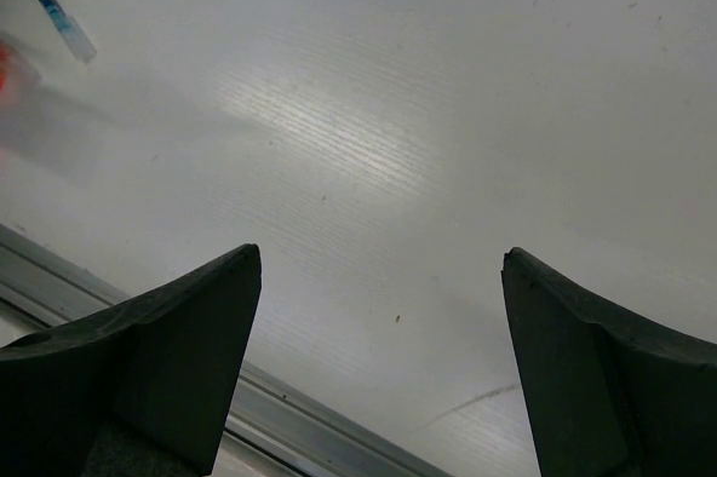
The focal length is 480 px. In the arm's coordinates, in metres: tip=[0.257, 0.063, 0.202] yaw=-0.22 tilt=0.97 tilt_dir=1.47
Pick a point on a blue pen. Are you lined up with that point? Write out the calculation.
Blue pen: pixel (70, 32)
Spot straight below the gripper: (440, 245)
Offset right in the picture ~ -0.311 m
Offset up in the picture ~ 0.178 m
Picture right, in the arm's axes = (cos(yaw), sin(yaw)) = (cos(-0.22), sin(-0.22)) = (0.976, -0.218)
Picture up, in the arm's axes = (-sin(yaw), cos(yaw)) = (0.218, 0.976)
Move = offset right * picture right + offset up * picture up = -0.311 * (0.976, -0.218) + 0.178 * (0.218, 0.976) = (-0.265, 0.242) m
Goal = tip + move = (0.257, 0.063) + (-0.265, 0.242) = (-0.008, 0.305) m
Distance to move = sqrt((-0.265)**2 + 0.242**2) = 0.359 m
Lined up (within 0.02 m)? 0.359 >= 0.02, so no
